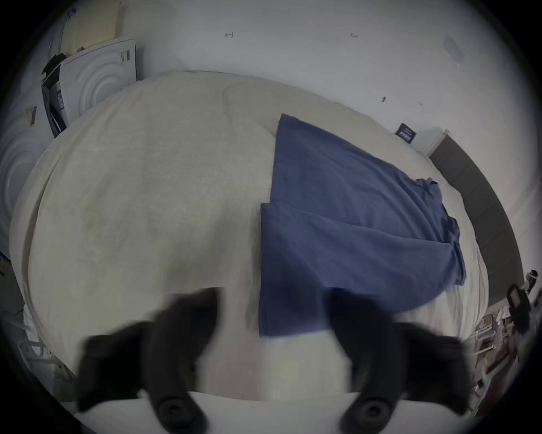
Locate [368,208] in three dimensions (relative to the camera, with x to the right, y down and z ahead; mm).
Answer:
(170, -16, 250)

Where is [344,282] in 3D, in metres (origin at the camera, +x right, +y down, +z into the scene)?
(0.083, 0.073, 0.161)

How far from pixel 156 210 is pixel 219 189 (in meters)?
0.081

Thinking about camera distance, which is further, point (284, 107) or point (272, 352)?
point (284, 107)

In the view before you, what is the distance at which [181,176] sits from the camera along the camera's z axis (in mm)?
187

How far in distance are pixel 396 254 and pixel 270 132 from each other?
315 millimetres

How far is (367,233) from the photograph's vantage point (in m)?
0.199

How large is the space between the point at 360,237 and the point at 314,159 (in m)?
0.161

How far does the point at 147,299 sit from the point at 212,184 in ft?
0.498

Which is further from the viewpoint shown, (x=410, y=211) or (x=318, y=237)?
(x=410, y=211)

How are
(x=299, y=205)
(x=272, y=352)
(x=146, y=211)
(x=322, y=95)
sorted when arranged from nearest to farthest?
(x=272, y=352) → (x=146, y=211) → (x=299, y=205) → (x=322, y=95)

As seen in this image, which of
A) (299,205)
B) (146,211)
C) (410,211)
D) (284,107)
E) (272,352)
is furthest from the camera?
(284,107)

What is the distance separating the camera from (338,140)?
351mm

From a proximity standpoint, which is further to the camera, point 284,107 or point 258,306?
point 284,107

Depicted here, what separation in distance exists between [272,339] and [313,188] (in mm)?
203

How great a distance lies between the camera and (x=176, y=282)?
12.7 cm

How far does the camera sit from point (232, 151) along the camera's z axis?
23.3 cm

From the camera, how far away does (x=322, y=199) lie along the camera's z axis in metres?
0.227

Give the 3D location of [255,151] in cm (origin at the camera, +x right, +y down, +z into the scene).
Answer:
(-2.6, -10.7, 24.5)

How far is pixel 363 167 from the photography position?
32.3 cm

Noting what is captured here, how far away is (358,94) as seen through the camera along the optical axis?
0.723 m

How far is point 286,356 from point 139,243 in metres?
0.189

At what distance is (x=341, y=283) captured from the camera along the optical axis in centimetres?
15.8
